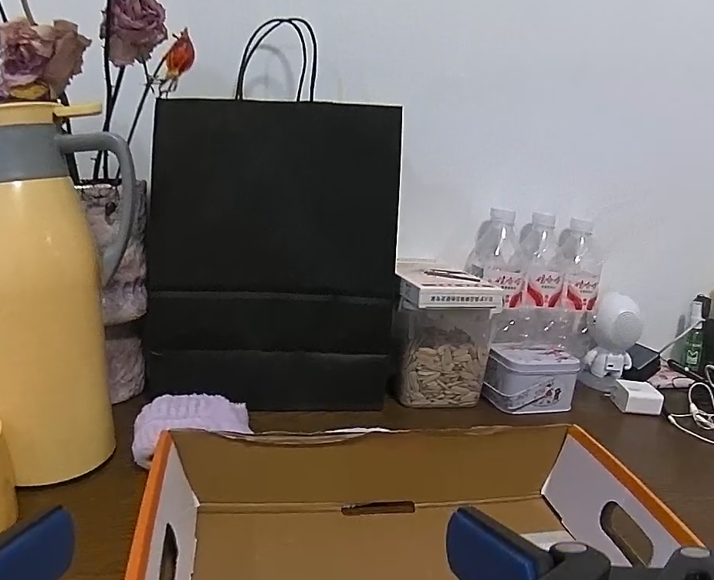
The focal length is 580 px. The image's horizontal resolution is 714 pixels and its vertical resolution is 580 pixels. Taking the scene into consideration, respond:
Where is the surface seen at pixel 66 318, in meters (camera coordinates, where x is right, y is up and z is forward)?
(-0.222, -0.018, 0.402)

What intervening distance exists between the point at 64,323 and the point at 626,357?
2.387ft

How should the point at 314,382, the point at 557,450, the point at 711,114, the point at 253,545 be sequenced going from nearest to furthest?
the point at 253,545 < the point at 557,450 < the point at 314,382 < the point at 711,114

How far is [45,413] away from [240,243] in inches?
10.14

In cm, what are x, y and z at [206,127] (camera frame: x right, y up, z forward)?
(-14.4, 16.5, 54.3)

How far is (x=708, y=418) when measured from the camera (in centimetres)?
66.2

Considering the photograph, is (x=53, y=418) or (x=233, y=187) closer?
(x=53, y=418)

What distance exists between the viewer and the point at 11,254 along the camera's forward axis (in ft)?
1.202

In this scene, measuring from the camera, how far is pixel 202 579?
1.055ft

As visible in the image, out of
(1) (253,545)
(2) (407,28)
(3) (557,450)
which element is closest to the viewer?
(1) (253,545)

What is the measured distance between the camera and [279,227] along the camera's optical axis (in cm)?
57.2

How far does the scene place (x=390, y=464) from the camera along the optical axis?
0.419m

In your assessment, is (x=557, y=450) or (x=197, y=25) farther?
(x=197, y=25)

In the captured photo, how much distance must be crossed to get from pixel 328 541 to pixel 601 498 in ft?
0.686

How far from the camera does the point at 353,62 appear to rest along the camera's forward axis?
65.7cm

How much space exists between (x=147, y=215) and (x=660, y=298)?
2.444 ft

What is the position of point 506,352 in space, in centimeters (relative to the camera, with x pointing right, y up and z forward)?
(17.8, -7.0, 66.1)

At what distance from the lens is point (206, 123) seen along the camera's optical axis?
21.36 inches

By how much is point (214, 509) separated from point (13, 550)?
323mm

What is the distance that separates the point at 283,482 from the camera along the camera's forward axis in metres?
0.405

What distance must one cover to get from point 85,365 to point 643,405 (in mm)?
646

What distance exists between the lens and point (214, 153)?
0.548 meters

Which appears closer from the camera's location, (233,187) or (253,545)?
(253,545)
